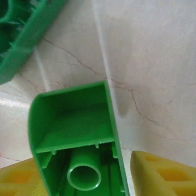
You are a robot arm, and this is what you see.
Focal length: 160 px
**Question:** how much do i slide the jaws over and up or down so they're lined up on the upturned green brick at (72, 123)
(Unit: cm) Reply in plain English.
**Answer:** Correction is 1.0 cm left and 3.1 cm up.

